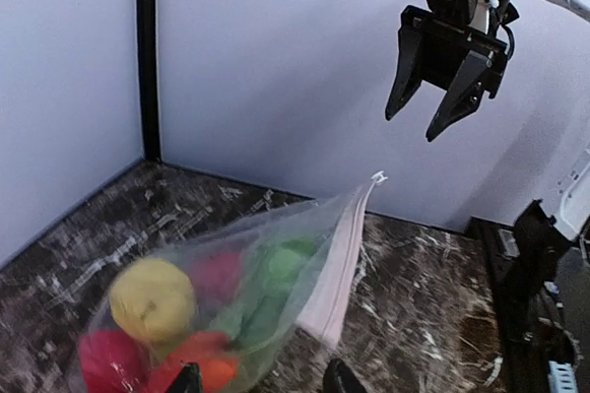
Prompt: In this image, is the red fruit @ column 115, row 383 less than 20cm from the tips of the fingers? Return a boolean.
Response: false

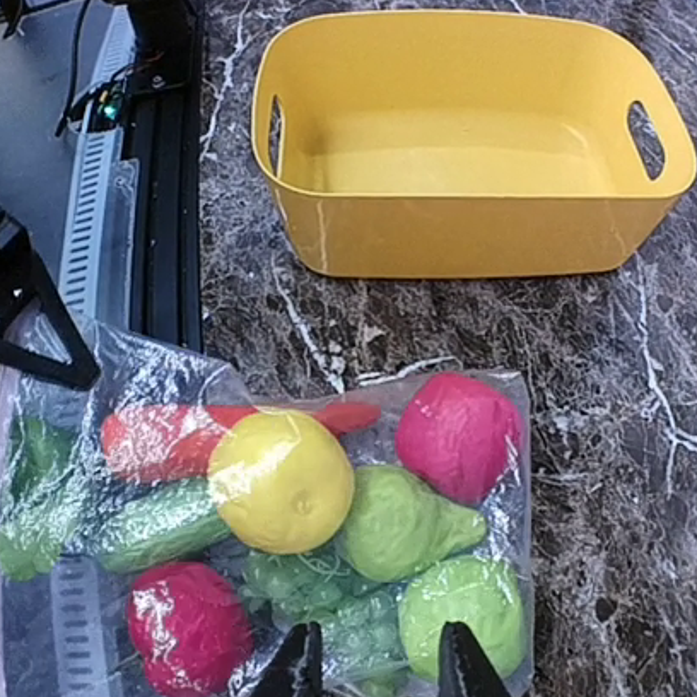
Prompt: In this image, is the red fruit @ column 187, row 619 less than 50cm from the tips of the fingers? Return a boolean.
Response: true

